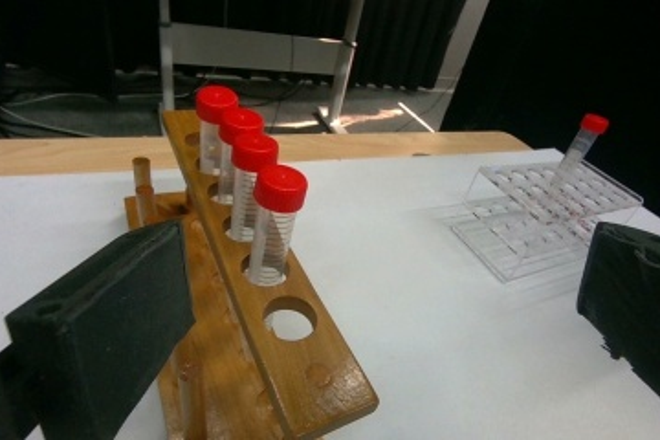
**Question:** Along the viewing direction, how far away is the wooden tube rack in mm?
**Answer:** 142 millimetres

**Question:** Check whether the glossy red ribbed cap at (x=255, y=147) measures more than 8.4 millimetres from side to side. Return a boolean.
**Answer:** true

**Question:** Find the distance between the glossy red ribbed cap at (x=255, y=147) and the camera. Give it in mm.
**Answer:** 176 millimetres

**Question:** What's the 3D distance the glossy red ribbed cap at (x=255, y=147) to the wooden tube rack at (x=288, y=389) in mm?
**Answer:** 101 millimetres

